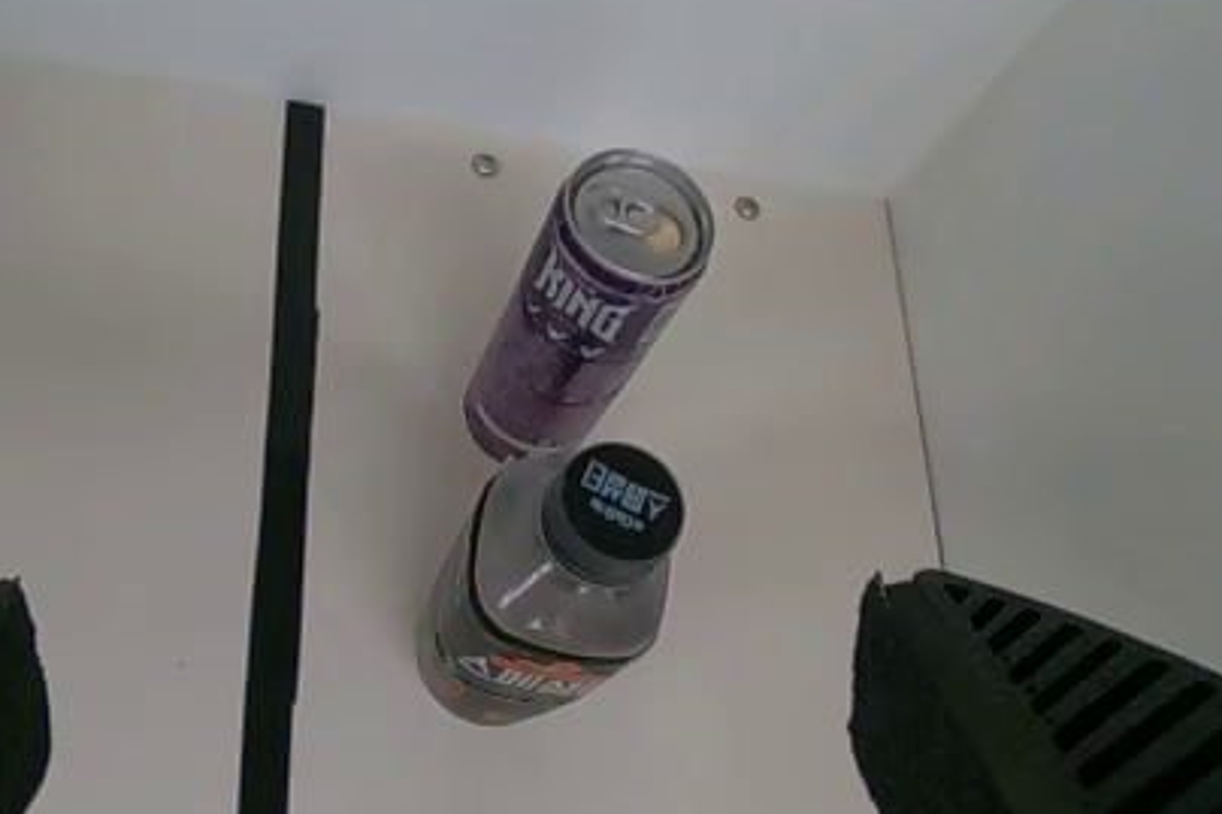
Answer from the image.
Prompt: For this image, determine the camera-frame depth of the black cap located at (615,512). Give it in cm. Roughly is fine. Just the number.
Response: 35

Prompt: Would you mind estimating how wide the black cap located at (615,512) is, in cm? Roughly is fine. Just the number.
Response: 4

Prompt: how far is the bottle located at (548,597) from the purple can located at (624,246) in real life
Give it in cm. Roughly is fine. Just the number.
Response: 12

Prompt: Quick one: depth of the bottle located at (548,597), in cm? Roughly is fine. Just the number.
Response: 37

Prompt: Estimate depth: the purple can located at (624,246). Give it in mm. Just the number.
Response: 400

